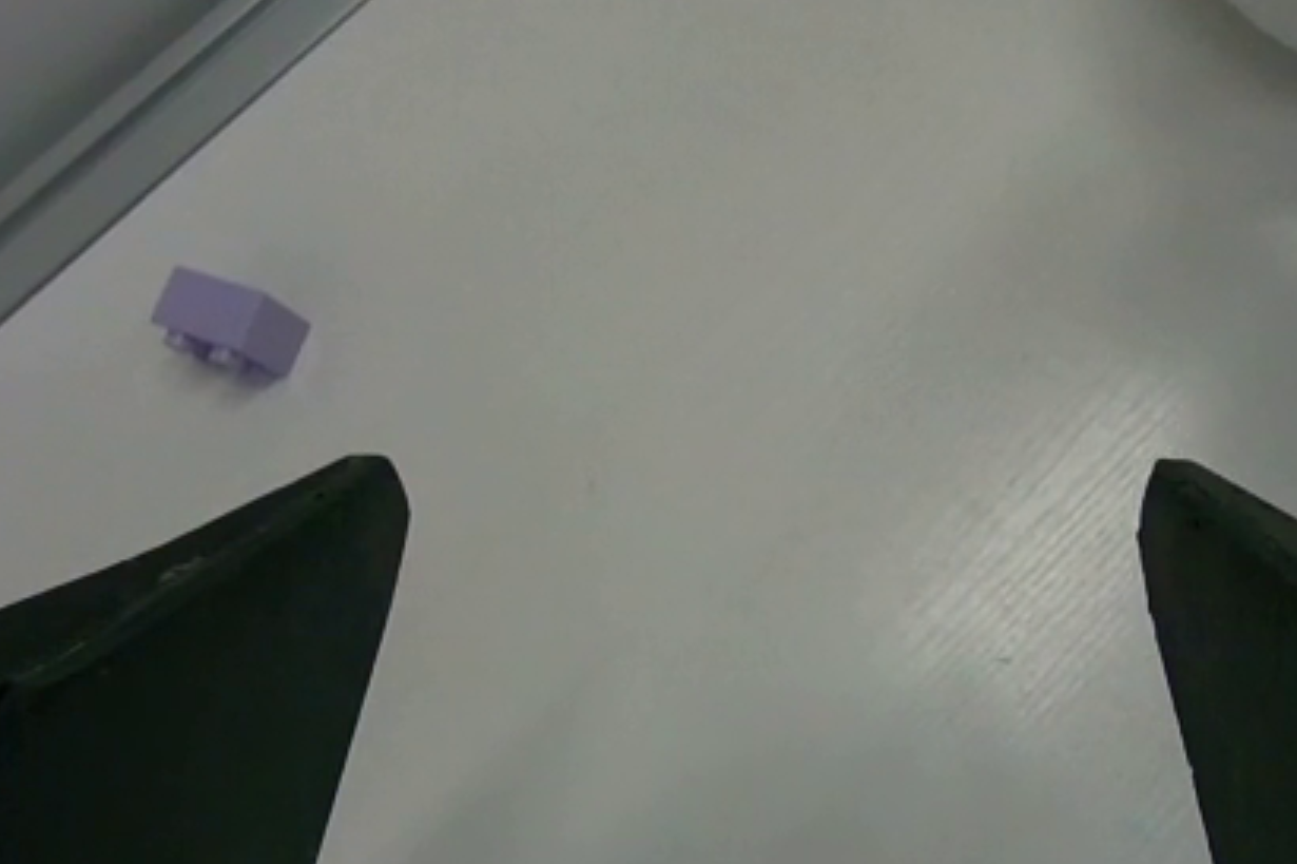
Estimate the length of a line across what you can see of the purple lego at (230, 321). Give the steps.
Actual size ≈ 2.4 cm
Opposite edges: (213, 361), (246, 286)
Size in the image = √((246 − 213)² + (361 − 286)²) = 82 px
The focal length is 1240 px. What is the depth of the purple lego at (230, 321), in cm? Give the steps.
Distance = focal length × actual size / size in the image = 1240 × 2.4 / 82 = 36.3 cm
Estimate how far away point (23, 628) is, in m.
0.093
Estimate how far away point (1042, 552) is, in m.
0.359
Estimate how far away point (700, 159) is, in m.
0.403
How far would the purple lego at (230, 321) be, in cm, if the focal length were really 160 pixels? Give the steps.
Distance = focal length × actual size / size in the image = 160 × 2.4 / 82 = 4.7 cm
